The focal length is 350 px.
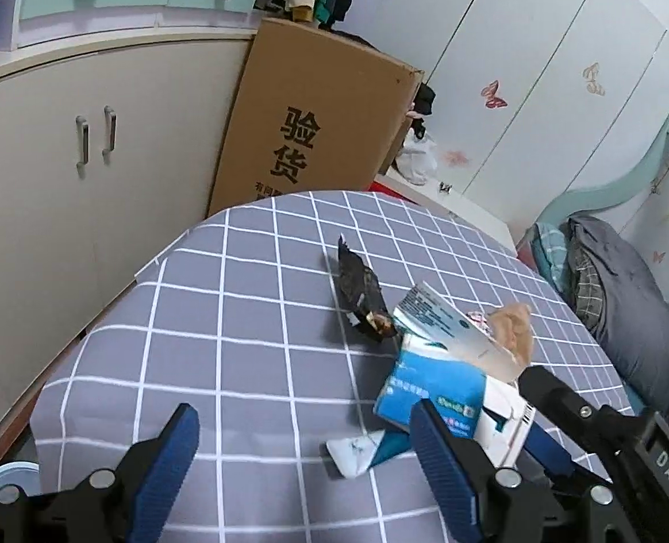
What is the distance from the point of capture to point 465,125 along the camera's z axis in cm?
141.7

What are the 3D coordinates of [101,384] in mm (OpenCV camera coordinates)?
(-111, 52, 136)

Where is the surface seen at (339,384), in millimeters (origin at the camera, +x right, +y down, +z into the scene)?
(4, 63, 192)

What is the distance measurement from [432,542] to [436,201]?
1327 mm

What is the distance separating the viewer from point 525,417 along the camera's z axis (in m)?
0.177

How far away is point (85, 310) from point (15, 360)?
248 mm

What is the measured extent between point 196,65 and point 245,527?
0.884 metres

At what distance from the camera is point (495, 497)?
0.065 meters

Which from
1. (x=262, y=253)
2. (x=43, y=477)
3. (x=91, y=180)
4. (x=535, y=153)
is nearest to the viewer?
(x=43, y=477)

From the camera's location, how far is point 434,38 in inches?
48.53

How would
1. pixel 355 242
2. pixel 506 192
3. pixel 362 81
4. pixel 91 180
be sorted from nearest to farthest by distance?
pixel 355 242 → pixel 91 180 → pixel 362 81 → pixel 506 192

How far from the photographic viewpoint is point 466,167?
152.2 cm

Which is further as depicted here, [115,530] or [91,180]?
[91,180]

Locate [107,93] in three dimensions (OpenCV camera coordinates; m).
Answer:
(-0.400, -0.345, 0.491)

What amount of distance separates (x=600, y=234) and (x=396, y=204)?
140.2cm

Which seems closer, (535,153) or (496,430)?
(496,430)

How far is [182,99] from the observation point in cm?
72.6

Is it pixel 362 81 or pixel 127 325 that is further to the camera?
pixel 362 81

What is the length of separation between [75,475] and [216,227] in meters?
0.192

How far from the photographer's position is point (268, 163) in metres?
1.011

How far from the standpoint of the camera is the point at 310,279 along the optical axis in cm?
24.7

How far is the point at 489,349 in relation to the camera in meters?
0.186

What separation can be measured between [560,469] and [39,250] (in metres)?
0.804
